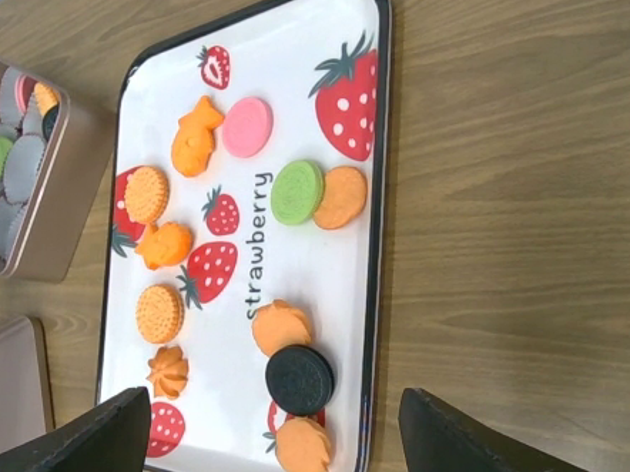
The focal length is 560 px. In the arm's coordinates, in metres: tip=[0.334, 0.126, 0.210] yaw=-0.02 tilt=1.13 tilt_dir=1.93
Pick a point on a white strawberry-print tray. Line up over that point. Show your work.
White strawberry-print tray: pixel (308, 52)
Spot straight below the gripper: (493, 374)
Offset right in the picture ≈ -0.114 m
Offset up in the picture ≈ 0.226 m
Picture right, in the arm's axes = (cos(yaw), sin(yaw)) = (cos(-0.02), sin(-0.02)) = (1.000, -0.020)
Picture up, in the arm's axes = (-sin(yaw), cos(yaw)) = (0.020, 1.000)
Move = offset right × picture right + offset up × picture up = -0.114 × (1.000, -0.020) + 0.226 × (0.020, 1.000) = (-0.109, 0.228) m
Goal = tip + move = (0.334, 0.126) + (-0.109, 0.228) = (0.225, 0.354) m
Length of the move = √((-0.109)² + 0.228²) = 0.253 m
Lined up before the move (within 0.02 m)? 0.253 ≥ 0.02, so no
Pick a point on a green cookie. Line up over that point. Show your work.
Green cookie: pixel (295, 196)
Spot straight below the gripper: (493, 374)
Offset right in the picture ≈ -0.119 m
Offset up in the picture ≈ 0.120 m
Picture right, in the arm's axes = (cos(yaw), sin(yaw)) = (cos(-0.02), sin(-0.02)) = (1.000, -0.020)
Picture up, in the arm's axes = (-sin(yaw), cos(yaw)) = (0.020, 1.000)
Move = offset right × picture right + offset up × picture up = -0.119 × (1.000, -0.020) + 0.120 × (0.020, 1.000) = (-0.117, 0.122) m
Goal = tip + move = (0.334, 0.126) + (-0.117, 0.122) = (0.217, 0.248) m
Length of the move = √((-0.117)² + 0.122²) = 0.169 m
Lined up before the move (within 0.02 m)? 0.169 ≥ 0.02, so no
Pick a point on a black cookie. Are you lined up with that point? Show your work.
Black cookie: pixel (300, 374)
Spot straight below the gripper: (493, 374)
Offset right in the picture ≈ -0.111 m
Offset up in the picture ≈ 0.001 m
Picture right, in the arm's axes = (cos(yaw), sin(yaw)) = (cos(-0.02), sin(-0.02)) = (1.000, -0.020)
Picture up, in the arm's axes = (-sin(yaw), cos(yaw)) = (0.020, 1.000)
Move = offset right × picture right + offset up × picture up = -0.111 × (1.000, -0.020) + 0.001 × (0.020, 1.000) = (-0.111, 0.003) m
Goal = tip + move = (0.334, 0.126) + (-0.111, 0.003) = (0.223, 0.129) m
Length of the move = √((-0.111)² + 0.003²) = 0.111 m
Lined up (within 0.02 m)? 0.111 ≥ 0.02, so no
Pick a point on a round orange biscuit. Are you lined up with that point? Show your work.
Round orange biscuit: pixel (160, 305)
Spot straight below the gripper: (493, 374)
Offset right in the picture ≈ -0.253 m
Offset up in the picture ≈ 0.055 m
Picture right, in the arm's axes = (cos(yaw), sin(yaw)) = (cos(-0.02), sin(-0.02)) = (1.000, -0.020)
Picture up, in the arm's axes = (-sin(yaw), cos(yaw)) = (0.020, 1.000)
Move = offset right × picture right + offset up × picture up = -0.253 × (1.000, -0.020) + 0.055 × (0.020, 1.000) = (-0.252, 0.060) m
Goal = tip + move = (0.334, 0.126) + (-0.252, 0.060) = (0.082, 0.186) m
Length of the move = √((-0.252)² + 0.060²) = 0.259 m
Lined up (within 0.02 m)? 0.259 ≥ 0.02, so no
